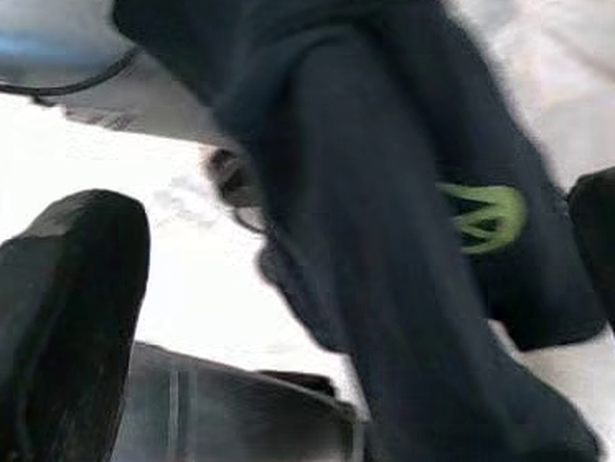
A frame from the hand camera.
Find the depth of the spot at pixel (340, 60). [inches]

Close to 6.7 inches.

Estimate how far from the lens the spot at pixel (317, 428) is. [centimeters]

It's roughly 44.5 centimeters from the lens.

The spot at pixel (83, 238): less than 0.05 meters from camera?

no

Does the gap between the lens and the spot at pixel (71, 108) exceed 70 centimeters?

no

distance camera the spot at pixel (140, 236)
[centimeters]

Roughly 9.5 centimeters from the viewpoint.

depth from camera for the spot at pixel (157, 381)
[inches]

Its depth is about 13.8 inches.

